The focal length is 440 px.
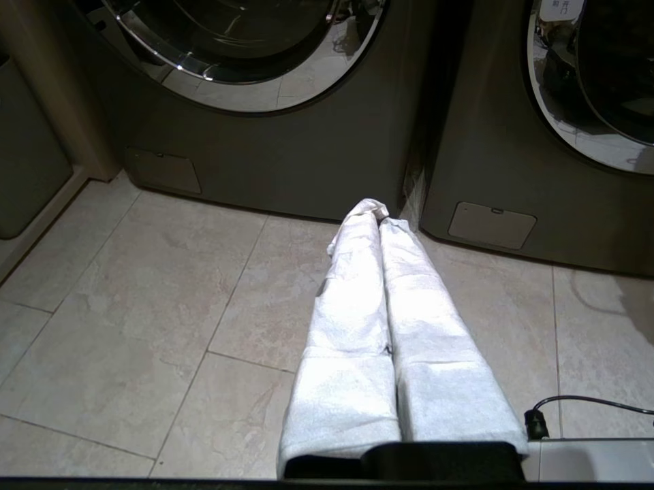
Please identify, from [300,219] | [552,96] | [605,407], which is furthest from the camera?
[300,219]

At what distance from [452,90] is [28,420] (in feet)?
3.265

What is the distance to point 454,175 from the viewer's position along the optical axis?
90.3cm

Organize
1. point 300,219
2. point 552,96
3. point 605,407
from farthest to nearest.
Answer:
1. point 300,219
2. point 605,407
3. point 552,96

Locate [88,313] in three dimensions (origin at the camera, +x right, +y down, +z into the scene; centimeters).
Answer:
(-52.2, 14.9, 97.6)

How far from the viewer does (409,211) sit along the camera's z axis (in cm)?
113.2

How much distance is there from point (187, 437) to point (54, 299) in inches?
18.15

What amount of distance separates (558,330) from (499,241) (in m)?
0.225

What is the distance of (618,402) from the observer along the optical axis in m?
0.828

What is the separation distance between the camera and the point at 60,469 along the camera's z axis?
0.788 metres

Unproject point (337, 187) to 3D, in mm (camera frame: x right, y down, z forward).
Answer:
(23, -131, 1014)

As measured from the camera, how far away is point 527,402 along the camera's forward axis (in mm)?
834

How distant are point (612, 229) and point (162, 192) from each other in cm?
107.9

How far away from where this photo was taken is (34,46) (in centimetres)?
88.6

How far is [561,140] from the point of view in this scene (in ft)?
2.498

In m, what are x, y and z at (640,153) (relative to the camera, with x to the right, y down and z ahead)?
(0.531, -0.155, 0.740)

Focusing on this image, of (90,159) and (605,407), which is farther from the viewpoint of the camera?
(90,159)

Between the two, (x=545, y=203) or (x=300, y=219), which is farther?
(x=300, y=219)

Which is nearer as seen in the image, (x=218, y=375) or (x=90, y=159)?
(x=218, y=375)

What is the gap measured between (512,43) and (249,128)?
1.696 ft

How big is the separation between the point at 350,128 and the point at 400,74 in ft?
0.487

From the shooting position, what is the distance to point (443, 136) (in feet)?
2.836

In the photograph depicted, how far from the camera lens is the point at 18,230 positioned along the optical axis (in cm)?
102.6
